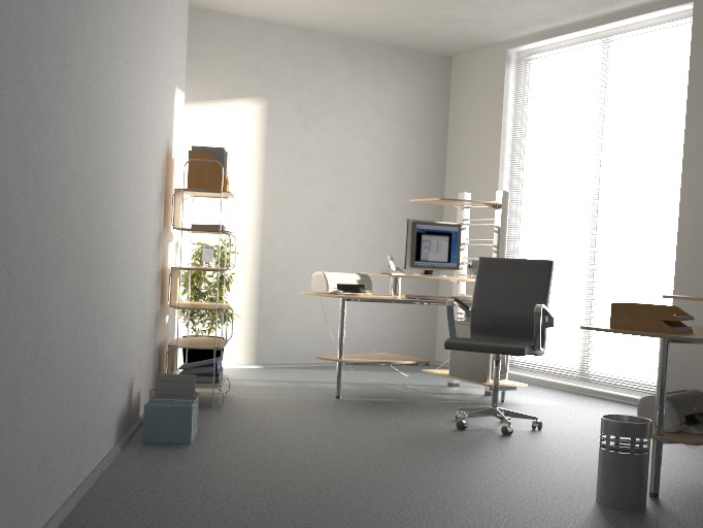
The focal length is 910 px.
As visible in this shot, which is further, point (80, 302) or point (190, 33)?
point (190, 33)

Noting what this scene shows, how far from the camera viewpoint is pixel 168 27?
572cm

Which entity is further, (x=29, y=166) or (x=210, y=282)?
(x=210, y=282)

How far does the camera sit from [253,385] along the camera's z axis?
6.87 metres

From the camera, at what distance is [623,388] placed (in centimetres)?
702

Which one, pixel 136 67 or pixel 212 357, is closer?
pixel 136 67

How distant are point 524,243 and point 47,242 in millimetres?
5831

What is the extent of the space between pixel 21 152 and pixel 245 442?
2.47 meters

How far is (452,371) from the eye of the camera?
698 centimetres

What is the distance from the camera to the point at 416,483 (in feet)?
13.3

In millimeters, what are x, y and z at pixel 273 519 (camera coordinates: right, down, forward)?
(-292, 958, 3388)

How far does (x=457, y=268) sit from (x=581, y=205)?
1.38 metres

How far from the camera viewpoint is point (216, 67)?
772 centimetres

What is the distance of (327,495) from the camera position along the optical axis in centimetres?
377

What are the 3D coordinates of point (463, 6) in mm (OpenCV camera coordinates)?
(870, -1996, 7222)

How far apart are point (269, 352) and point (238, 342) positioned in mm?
311

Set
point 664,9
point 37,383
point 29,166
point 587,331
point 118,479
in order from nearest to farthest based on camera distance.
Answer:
point 29,166
point 37,383
point 118,479
point 664,9
point 587,331

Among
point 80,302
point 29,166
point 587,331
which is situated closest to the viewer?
point 29,166

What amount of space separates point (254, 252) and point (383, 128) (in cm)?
176

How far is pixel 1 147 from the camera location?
2.48m

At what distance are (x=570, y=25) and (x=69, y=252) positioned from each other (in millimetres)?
5479

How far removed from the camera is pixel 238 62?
7822mm

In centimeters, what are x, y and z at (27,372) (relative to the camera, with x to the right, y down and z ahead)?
(-100, 34, 281)
